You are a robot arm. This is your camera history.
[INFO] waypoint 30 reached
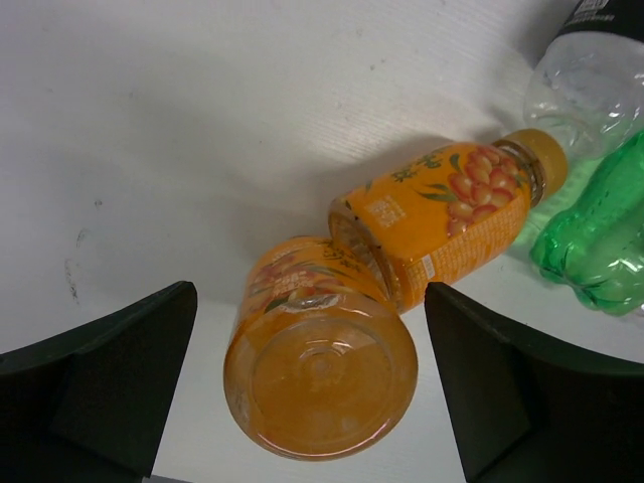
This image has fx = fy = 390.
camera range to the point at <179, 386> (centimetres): 24.1
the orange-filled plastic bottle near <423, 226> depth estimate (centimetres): 16.0
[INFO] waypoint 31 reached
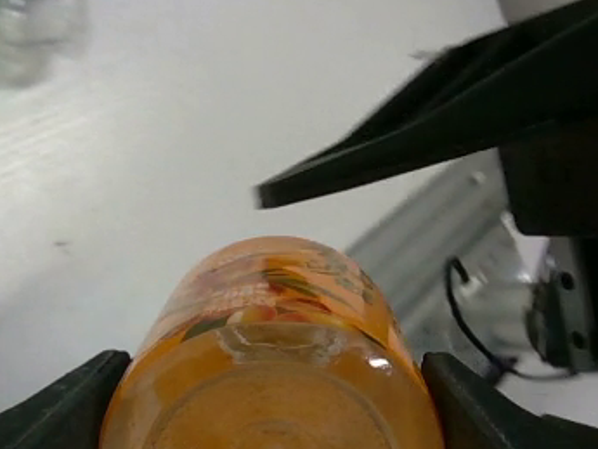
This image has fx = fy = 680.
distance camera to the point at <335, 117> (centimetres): 55.4
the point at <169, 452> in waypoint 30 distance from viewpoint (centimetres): 25.2
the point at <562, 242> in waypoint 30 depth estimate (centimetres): 21.0
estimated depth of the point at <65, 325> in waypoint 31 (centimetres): 38.9
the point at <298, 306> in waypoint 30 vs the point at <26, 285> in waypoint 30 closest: point at <298, 306> in waypoint 30
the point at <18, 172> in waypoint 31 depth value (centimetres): 38.7
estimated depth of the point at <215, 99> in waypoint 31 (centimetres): 48.2
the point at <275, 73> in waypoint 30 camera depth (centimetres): 20.1
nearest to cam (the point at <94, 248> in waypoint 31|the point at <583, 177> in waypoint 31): point at <583, 177> in waypoint 31
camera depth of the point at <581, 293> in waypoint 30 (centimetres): 21.5
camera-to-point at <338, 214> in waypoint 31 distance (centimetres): 54.1
